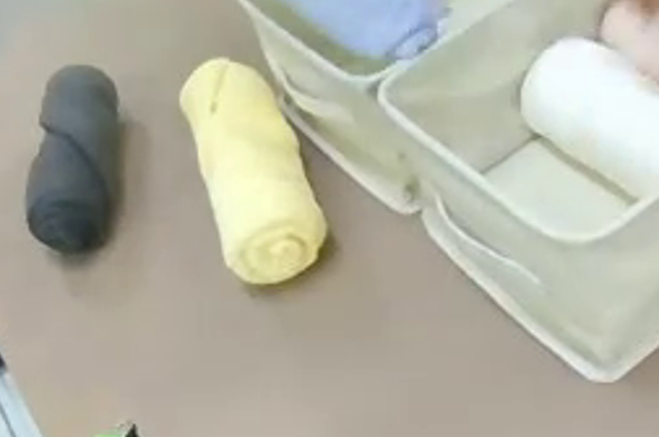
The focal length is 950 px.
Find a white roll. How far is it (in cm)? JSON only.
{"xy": [584, 97], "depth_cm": 68.2}
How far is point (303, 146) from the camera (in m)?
0.84
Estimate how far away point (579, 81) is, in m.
0.69
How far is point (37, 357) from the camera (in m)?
0.76
